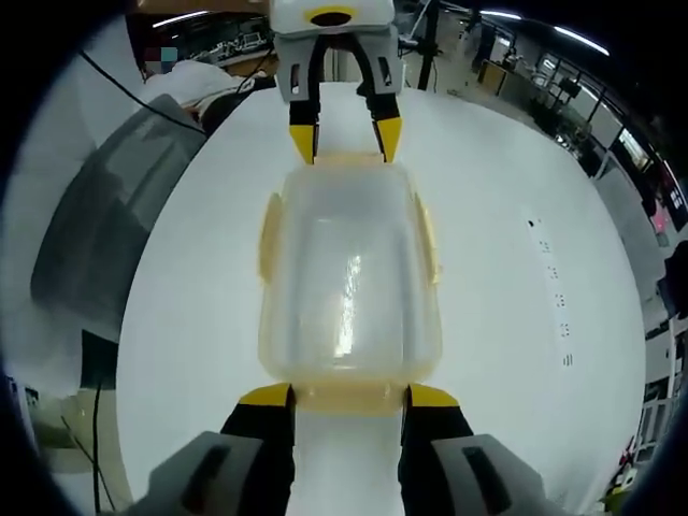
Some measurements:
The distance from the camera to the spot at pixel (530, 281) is 22.0 cm.
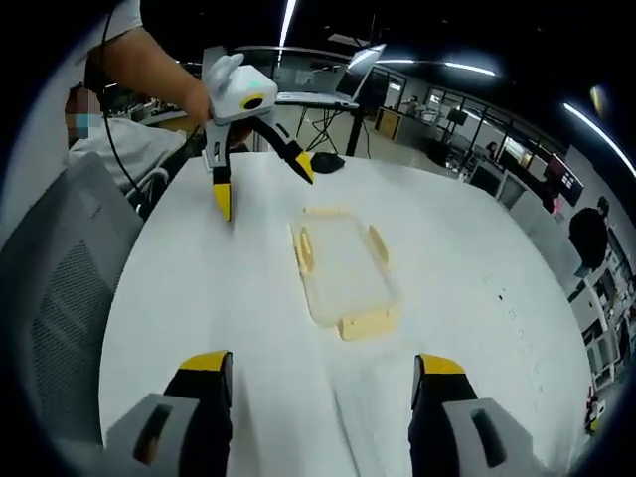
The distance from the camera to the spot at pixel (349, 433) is 12.9 cm.
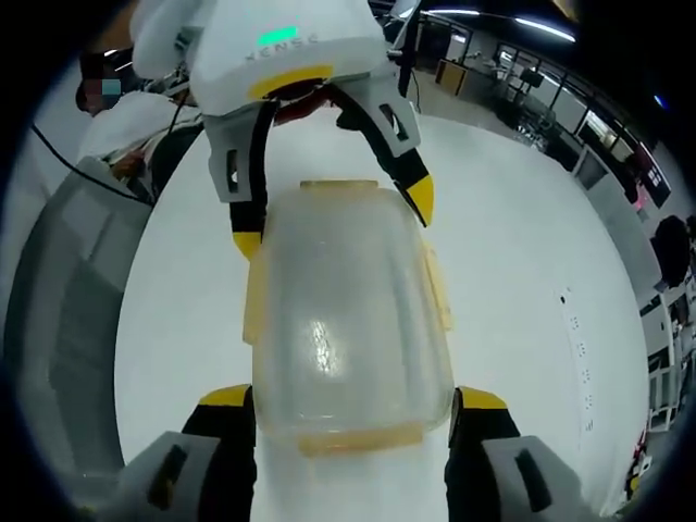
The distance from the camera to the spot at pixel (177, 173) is 28.7 cm.
